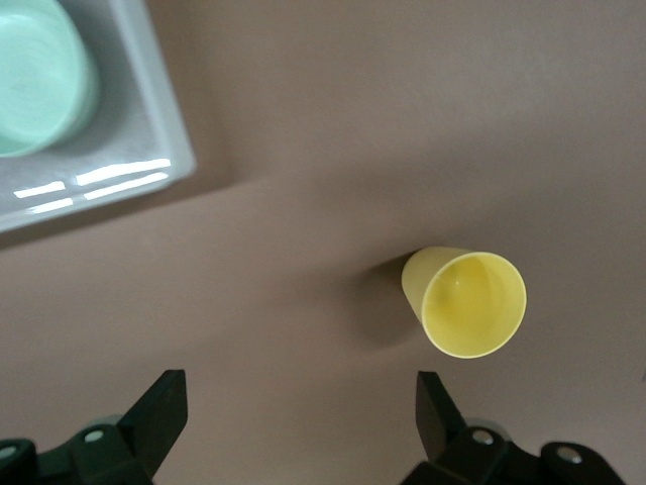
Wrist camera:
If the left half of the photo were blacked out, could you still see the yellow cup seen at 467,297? Yes.
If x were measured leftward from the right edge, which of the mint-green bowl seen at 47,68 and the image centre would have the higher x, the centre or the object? The object.
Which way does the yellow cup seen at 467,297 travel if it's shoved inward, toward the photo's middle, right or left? Left.
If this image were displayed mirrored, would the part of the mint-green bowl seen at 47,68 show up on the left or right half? Right.
